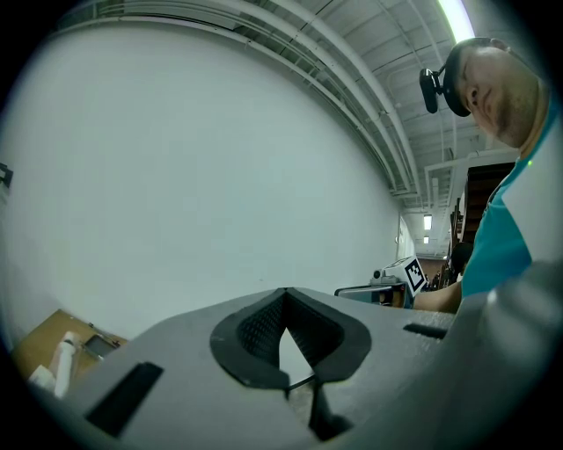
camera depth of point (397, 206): 218.8 cm
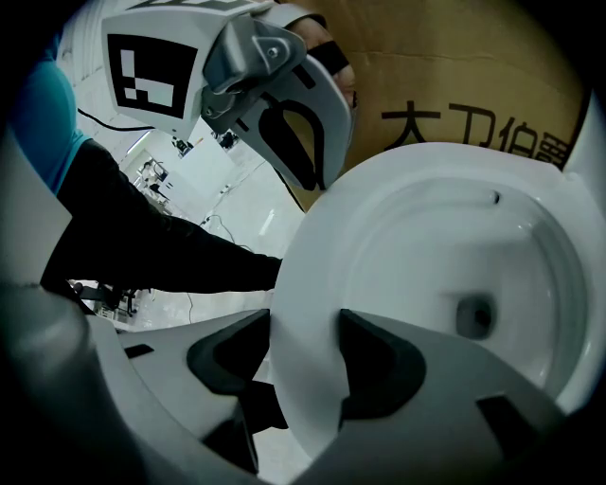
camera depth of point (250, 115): 8.2 cm
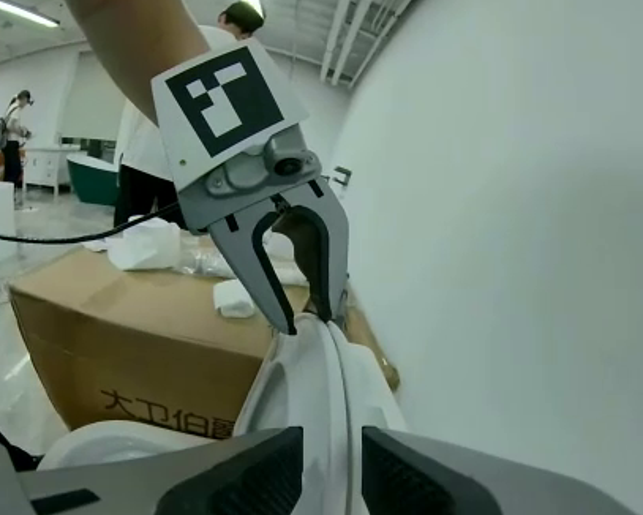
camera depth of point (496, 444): 17.9 cm
